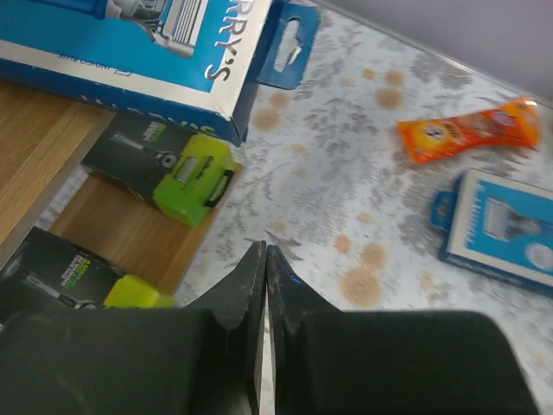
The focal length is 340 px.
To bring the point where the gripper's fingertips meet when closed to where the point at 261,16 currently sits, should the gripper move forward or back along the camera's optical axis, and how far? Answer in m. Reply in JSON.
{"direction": "forward", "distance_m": 0.024}

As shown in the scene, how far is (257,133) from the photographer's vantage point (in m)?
0.485

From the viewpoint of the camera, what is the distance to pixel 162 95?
170mm

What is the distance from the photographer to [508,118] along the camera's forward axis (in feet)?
1.449

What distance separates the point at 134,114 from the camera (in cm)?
19.0

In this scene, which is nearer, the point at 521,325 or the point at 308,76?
the point at 521,325

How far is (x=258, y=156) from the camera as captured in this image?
0.470m

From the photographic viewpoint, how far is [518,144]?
1.415ft

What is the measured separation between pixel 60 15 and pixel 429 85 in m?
0.481

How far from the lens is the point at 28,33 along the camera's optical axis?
179 millimetres

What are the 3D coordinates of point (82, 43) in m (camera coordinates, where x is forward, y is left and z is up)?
(0.177, 0.099, 0.088)

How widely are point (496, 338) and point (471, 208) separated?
0.412m

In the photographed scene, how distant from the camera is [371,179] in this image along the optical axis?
446mm

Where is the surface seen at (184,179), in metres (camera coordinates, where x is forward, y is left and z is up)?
(0.390, 0.098, 0.036)

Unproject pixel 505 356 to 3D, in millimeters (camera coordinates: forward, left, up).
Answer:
(31, -22, -14)

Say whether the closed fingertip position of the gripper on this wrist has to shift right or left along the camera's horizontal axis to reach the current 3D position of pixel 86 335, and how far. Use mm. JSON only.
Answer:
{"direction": "left", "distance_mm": 16}

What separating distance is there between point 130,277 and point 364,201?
289mm

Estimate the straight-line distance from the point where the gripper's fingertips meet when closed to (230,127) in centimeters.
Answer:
6.6

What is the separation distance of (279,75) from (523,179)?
1.347 ft

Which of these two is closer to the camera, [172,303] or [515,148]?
[172,303]

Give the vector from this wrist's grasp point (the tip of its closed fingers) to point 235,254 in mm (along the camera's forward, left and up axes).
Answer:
(269, 41, -36)

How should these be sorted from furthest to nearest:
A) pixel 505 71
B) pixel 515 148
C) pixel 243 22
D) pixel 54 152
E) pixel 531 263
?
pixel 505 71, pixel 515 148, pixel 531 263, pixel 54 152, pixel 243 22

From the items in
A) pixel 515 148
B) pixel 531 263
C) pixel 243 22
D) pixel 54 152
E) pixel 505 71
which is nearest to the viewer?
pixel 243 22

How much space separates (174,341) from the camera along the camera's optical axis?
0.032 meters

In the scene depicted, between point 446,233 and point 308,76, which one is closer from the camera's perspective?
point 446,233

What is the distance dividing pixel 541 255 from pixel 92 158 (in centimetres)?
52.0

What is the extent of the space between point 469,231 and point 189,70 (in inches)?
13.71
